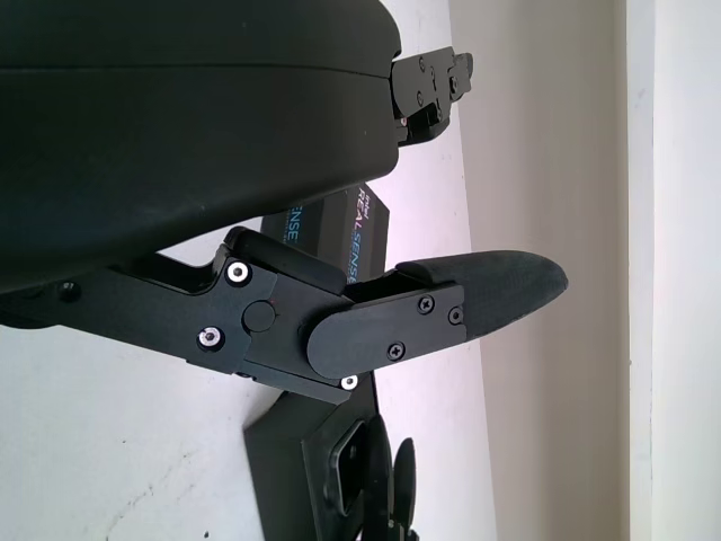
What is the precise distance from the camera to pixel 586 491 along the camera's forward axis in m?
0.62

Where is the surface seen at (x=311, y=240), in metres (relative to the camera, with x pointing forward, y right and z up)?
(0.220, -0.024, 0.013)

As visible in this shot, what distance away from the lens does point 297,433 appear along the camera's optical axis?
7.90 inches

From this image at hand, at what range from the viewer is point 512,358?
620 mm

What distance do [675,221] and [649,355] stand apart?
0.515ft

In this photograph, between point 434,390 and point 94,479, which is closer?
point 94,479

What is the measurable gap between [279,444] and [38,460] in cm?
9.4

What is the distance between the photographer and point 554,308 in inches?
22.62

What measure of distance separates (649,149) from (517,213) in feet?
0.52

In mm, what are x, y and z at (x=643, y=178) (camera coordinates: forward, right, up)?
(481, 311, 96)

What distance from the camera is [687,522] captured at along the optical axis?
1.917 ft

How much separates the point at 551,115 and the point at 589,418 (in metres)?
0.40

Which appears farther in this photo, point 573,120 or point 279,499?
point 573,120

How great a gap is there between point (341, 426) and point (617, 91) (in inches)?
18.87

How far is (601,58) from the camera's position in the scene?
0.49m

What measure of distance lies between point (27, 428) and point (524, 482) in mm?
690

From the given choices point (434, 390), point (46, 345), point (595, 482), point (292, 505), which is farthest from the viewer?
point (595, 482)

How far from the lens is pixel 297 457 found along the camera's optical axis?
0.20 metres

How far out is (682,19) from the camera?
17.68 inches

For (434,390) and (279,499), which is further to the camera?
(434,390)

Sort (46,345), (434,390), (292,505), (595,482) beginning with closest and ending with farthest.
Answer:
1. (46,345)
2. (292,505)
3. (434,390)
4. (595,482)

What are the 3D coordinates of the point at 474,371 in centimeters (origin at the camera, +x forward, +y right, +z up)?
(61.2, 15.9, -14.6)

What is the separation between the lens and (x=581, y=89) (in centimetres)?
50.3
